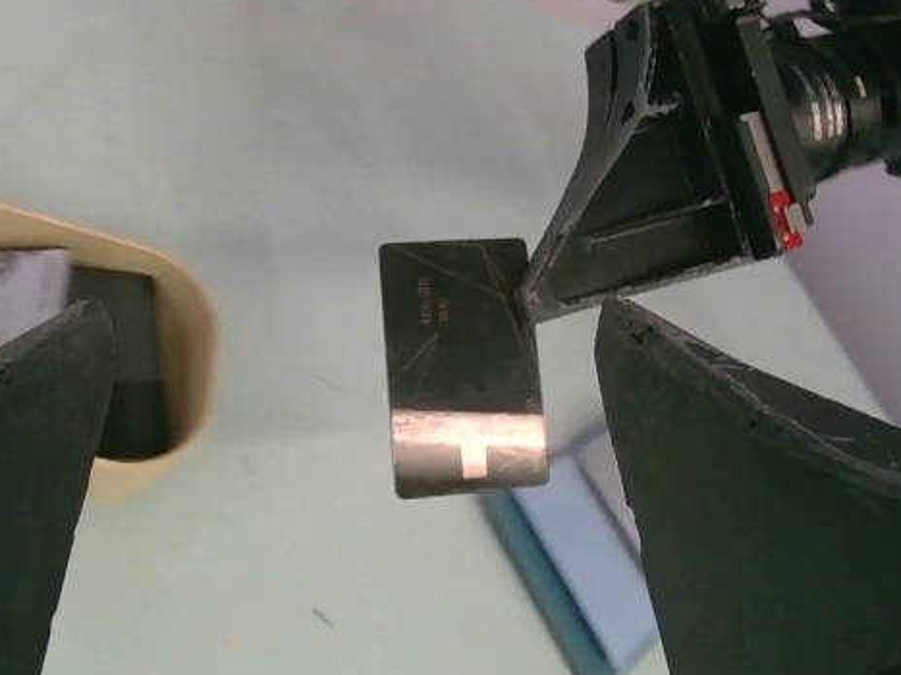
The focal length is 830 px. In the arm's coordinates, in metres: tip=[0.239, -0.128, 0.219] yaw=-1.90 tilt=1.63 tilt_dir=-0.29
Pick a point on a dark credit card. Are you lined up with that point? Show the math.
Dark credit card: at (462, 348)
Going straight down, the gripper lands at: (39, 646)
Gap right in the image ≈ 0.086 m
Gap up in the image ≈ 0.071 m
Image right, in the arm's axes = (cos(yaw), sin(yaw)) = (cos(-1.90), sin(-1.90)) = (-0.323, -0.946)
Image up, in the arm's axes = (-sin(yaw), cos(yaw)) = (0.946, -0.323)
Move = gap right × image right + gap up × image up = 0.086 × (-0.323, -0.946) + 0.071 × (0.946, -0.323) = (0.039, -0.104) m
Target = tip + move = (0.239, -0.128) + (0.039, -0.104) = (0.278, -0.232) m
Length of the move = √(0.039² + (-0.104)²) = 0.111 m
Lined up (within 0.02 m)? 0.111 ≥ 0.02, so no
